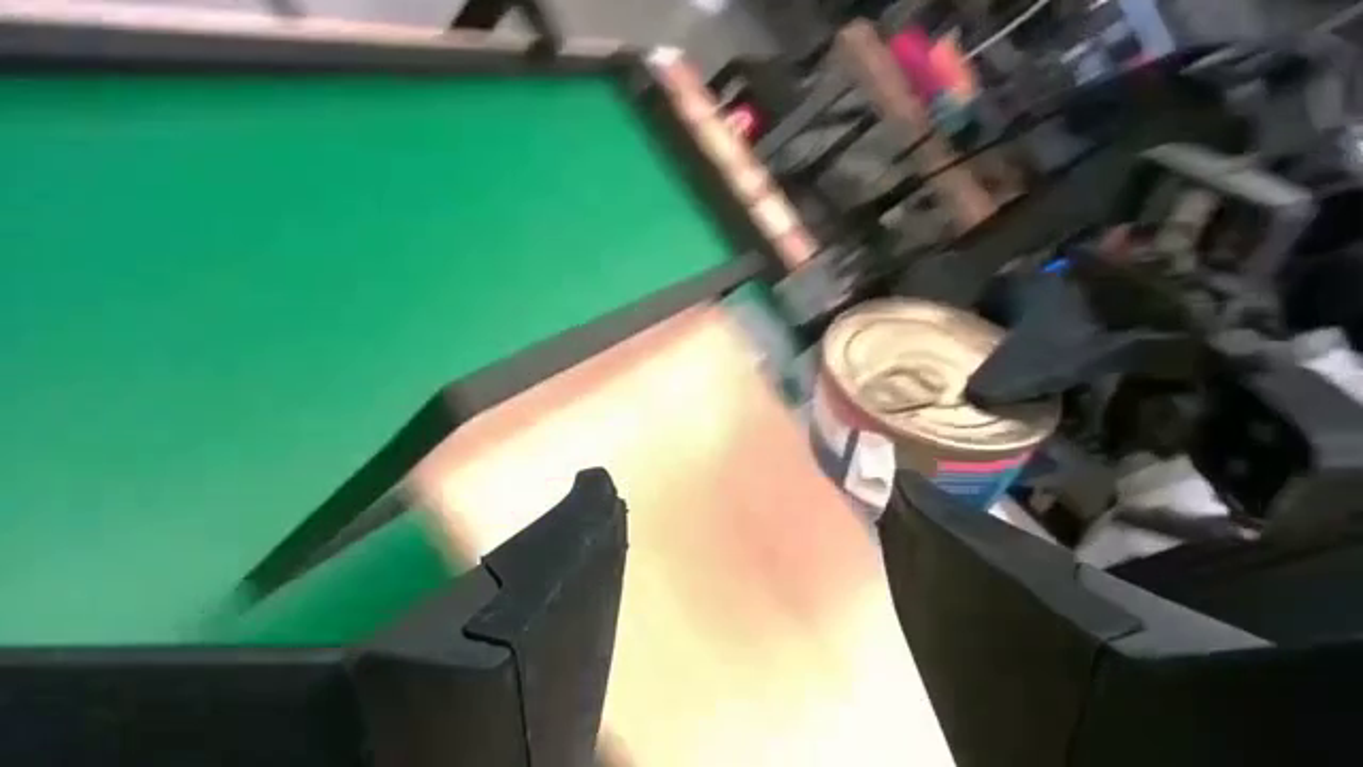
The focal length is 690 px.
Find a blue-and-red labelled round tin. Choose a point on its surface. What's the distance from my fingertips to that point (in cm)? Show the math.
Where the fingertips would meet: pixel (752, 511), depth ≈ 11.0 cm
Blue-and-red labelled round tin: pixel (897, 422), depth ≈ 23.8 cm
Ahead = object depth − fingertip depth = 23.8 − 11.0 = 12.8 cm
Right of the fingertips ≈ 6.2 cm
Down from the fingertips ≈ -0.8 cm
Distance = √(ahead² + right² + down²) = √(12.8² + 6.2² + (-0.8)²) = 14.2 cm
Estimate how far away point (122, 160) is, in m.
0.345
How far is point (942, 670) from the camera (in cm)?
8.5
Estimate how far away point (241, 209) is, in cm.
37.8
